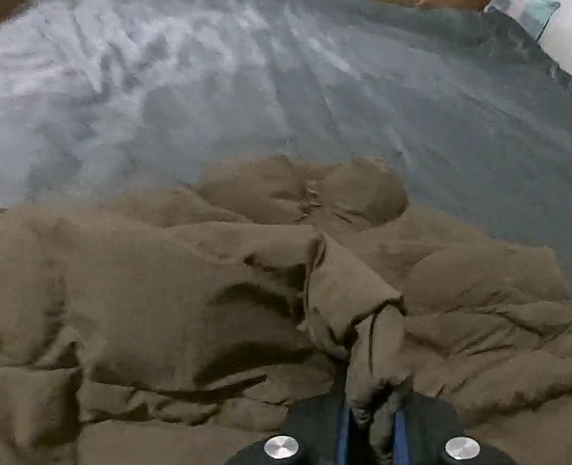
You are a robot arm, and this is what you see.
Q: How far are the grey bed cover at pixel (301, 95) and the brown puffer coat at pixel (203, 317) from each other? No need to be exact. Tell me briefly.
A: ~64 cm
Q: How long would a straight line from point (323, 448) to point (410, 423) be? No need to be exact. Tell me briefly.
A: Close to 2 cm.
Q: in the picture how much farther away the grey bed cover at pixel (301, 95) is than the brown puffer coat at pixel (203, 317)
No need to be exact. Tell me briefly.
A: About 58 cm further away.
